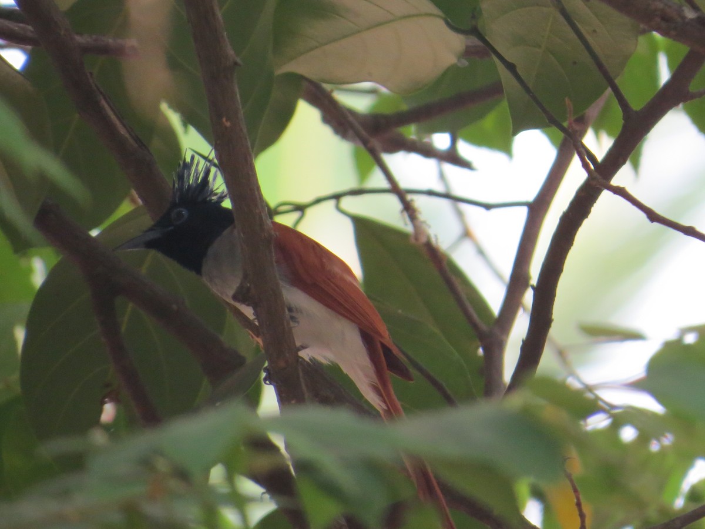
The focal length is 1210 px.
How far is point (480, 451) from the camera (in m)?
0.271
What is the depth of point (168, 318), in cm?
46.3
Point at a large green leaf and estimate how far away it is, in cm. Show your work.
Location: (84, 355)
Edge pixels: (24, 394), (202, 285)
Size in the image = √((202 − 24)² + (394 − 285)²) = 209 px
Physical size ≈ 8.5 cm
Distance from the camera = focal length × physical size / size in the image = 1210 × 8.5 / 209 = 49.2 cm
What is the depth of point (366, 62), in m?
0.454
